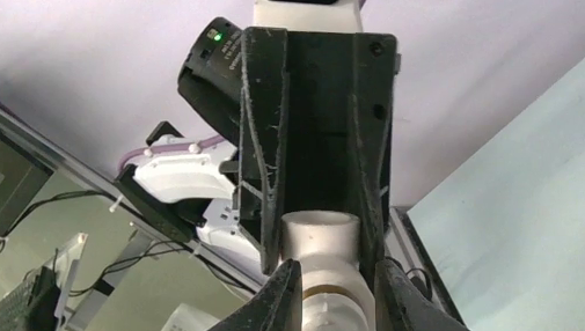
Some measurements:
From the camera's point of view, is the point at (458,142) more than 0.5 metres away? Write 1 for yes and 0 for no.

1

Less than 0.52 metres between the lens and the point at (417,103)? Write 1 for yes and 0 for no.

0

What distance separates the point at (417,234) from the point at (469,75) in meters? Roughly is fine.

0.28 metres

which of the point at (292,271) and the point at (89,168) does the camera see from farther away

The point at (89,168)

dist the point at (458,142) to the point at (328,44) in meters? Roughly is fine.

0.68 metres

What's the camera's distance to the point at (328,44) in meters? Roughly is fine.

0.25 metres

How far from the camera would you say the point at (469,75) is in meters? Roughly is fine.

0.82 metres

